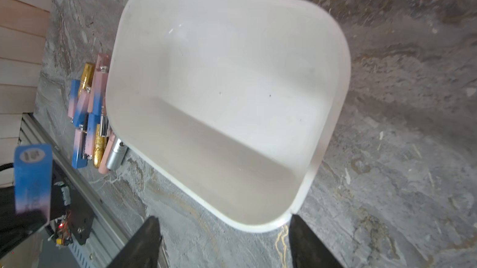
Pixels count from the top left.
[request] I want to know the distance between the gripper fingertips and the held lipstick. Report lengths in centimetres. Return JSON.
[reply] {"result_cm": 14.5}
